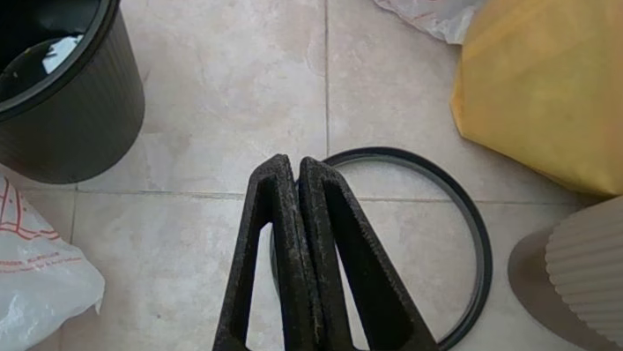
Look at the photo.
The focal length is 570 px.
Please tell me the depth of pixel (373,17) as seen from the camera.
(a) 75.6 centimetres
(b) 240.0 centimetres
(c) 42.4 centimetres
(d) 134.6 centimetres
(a) 75.6 centimetres
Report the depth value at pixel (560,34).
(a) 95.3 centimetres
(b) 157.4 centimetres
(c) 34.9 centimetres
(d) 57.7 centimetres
(d) 57.7 centimetres
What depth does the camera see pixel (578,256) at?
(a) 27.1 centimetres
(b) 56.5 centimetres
(b) 56.5 centimetres
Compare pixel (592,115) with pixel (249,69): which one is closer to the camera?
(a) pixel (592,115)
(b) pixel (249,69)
(a) pixel (592,115)
